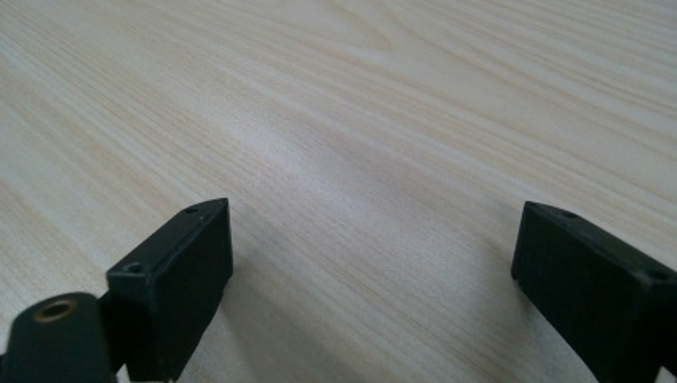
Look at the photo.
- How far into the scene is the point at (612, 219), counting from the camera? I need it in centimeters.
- Around 11.2 centimeters
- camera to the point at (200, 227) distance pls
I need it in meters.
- Around 0.070 meters
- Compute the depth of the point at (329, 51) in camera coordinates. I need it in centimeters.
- Around 14.7 centimeters
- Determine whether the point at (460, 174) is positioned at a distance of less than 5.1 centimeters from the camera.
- No
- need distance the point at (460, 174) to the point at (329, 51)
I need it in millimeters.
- Around 75 millimeters
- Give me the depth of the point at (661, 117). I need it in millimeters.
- Around 131 millimeters
